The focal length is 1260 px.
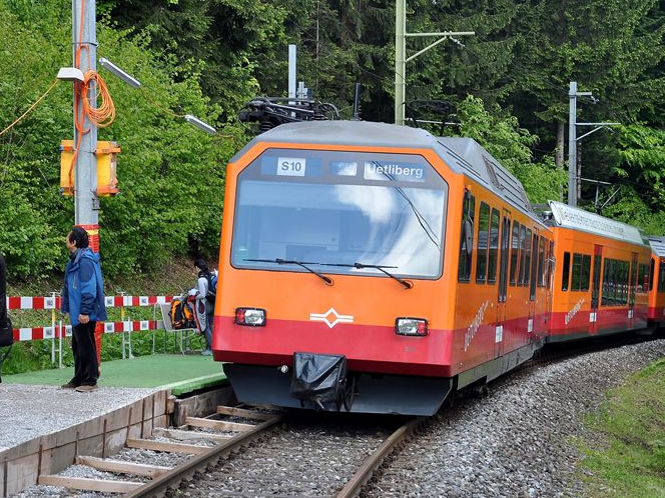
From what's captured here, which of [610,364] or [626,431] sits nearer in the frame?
[626,431]

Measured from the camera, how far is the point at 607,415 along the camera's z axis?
54.6 ft

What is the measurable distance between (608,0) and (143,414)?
1676 inches

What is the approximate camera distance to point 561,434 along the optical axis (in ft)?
45.9

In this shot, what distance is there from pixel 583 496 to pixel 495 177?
5.86 metres

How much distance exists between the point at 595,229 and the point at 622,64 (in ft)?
81.6

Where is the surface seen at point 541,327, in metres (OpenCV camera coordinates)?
(3.46, 1.30, 20.98)

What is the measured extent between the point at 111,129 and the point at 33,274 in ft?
11.3

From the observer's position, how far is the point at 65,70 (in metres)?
12.9

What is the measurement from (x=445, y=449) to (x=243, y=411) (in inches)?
108

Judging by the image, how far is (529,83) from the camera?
1915 inches

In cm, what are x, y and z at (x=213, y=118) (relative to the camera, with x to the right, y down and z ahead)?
(-244, -268, 2584)

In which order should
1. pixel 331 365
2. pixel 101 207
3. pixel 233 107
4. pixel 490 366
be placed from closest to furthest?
pixel 331 365 → pixel 490 366 → pixel 101 207 → pixel 233 107

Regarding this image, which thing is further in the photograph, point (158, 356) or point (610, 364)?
point (610, 364)

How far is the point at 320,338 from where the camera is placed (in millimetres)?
11651

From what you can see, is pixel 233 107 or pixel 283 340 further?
pixel 233 107

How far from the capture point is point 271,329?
11.7 meters

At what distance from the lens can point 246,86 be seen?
32.0 metres

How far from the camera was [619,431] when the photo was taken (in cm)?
1586

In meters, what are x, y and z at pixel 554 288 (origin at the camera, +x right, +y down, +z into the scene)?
(4.21, 0.75, 24.06)

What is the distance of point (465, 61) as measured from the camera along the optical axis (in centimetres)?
4450

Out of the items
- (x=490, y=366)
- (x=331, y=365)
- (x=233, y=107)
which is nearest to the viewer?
(x=331, y=365)

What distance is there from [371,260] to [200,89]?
17562mm
